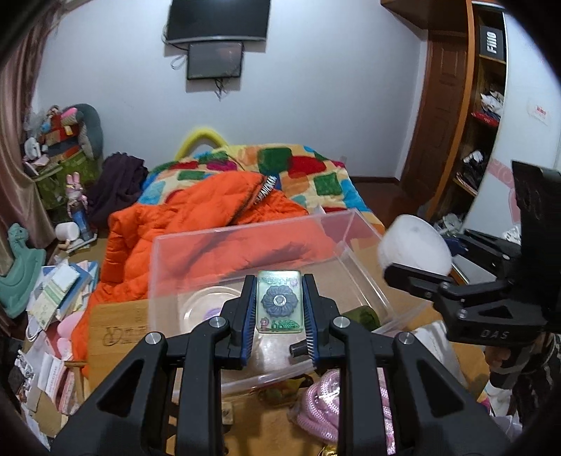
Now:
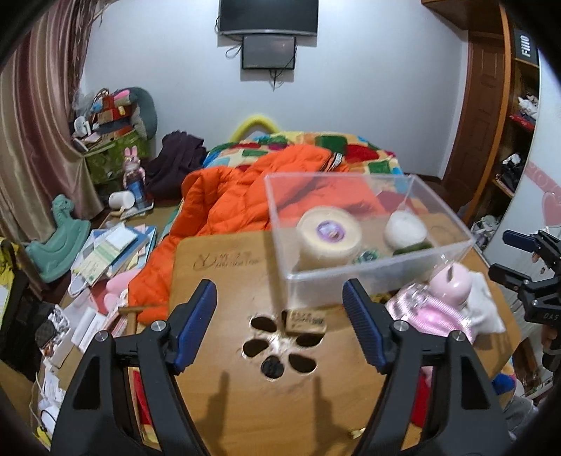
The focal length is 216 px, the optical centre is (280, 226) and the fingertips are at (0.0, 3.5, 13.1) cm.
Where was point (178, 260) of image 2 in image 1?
[91, 332]
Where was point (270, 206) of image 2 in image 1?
[152, 280]
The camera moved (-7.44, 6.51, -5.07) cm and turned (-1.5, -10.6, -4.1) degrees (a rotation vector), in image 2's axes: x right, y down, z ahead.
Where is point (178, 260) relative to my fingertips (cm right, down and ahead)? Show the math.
In image 1: (91, 332)
Lens distortion: too large to triangulate
Estimated depth ≈ 25.3 cm
Right of the camera ≈ -13.1 cm
Down from the camera ≈ 4.3 cm
Offset = (right, down, depth) − fingertips = (-13.1, 4.3, 25.3) − (0.0, 3.5, 13.1) = (-13.1, 0.8, 12.2) cm
Between the fingers? no
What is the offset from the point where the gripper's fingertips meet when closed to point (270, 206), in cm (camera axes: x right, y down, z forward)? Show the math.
In image 1: (152, 280)
Lens distortion: too large to triangulate
Estimated depth ≈ 22.2 cm
Right of the camera = (x − centre x) × depth / focal length = (270 − 280) × 22.2 / 216 = -1.0 cm
Down from the camera = (y − centre y) × depth / focal length = (206 − 226) × 22.2 / 216 = -2.1 cm
Offset = (right, down, depth) − fingertips = (-1.0, -2.1, 22.2) − (0.0, 3.5, 13.1) = (-1.0, -5.6, 9.1) cm
Between the fingers? no
